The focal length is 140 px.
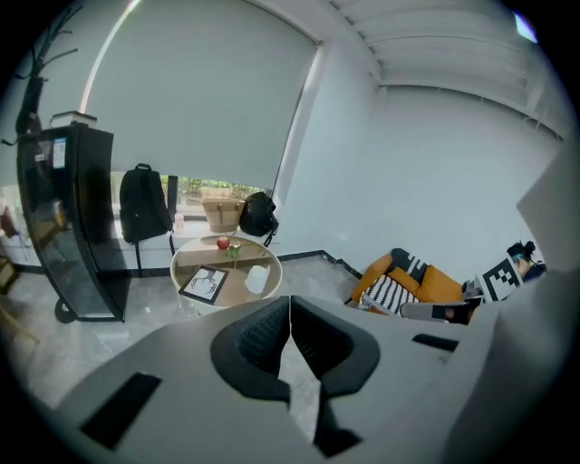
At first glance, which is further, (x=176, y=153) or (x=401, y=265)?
(x=401, y=265)

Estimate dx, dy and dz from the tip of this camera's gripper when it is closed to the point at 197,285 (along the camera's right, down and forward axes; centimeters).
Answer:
(-41.8, 19.6, 40.2)

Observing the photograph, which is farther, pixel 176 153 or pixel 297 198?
pixel 297 198

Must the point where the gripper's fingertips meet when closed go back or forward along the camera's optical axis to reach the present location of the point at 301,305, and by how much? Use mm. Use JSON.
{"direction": "back", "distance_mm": 18}

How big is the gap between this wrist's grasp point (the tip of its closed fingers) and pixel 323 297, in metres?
1.424

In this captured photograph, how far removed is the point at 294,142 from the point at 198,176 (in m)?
0.920

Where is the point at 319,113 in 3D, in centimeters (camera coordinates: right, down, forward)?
(27.7, -109.1, 106.3)

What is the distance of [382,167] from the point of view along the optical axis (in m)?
1.521

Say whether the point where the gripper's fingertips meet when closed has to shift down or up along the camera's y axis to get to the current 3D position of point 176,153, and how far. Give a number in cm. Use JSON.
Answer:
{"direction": "up", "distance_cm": 61.6}

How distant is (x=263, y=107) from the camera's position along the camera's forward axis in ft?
3.180

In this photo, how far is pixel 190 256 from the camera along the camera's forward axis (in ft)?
2.189

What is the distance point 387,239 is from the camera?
1.534 meters

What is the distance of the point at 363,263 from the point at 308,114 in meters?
1.915

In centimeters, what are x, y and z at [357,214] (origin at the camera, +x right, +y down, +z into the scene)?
(95.3, -20.2, 182.6)

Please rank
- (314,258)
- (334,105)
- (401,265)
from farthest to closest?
(314,258) → (401,265) → (334,105)

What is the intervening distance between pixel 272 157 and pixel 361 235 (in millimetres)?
1516

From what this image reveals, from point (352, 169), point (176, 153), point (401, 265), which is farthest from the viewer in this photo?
point (352, 169)

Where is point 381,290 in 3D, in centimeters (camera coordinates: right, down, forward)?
(79.8, 54.6, 101.9)

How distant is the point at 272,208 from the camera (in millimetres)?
1237

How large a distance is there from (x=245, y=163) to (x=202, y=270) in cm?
95.8

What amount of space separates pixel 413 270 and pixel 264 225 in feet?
5.574

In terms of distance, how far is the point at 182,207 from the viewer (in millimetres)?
1045

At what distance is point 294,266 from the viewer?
1.698m

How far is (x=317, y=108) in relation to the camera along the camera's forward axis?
102.7cm

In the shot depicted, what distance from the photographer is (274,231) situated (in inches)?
53.89

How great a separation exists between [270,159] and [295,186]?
0.361m

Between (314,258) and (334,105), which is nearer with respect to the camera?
(334,105)
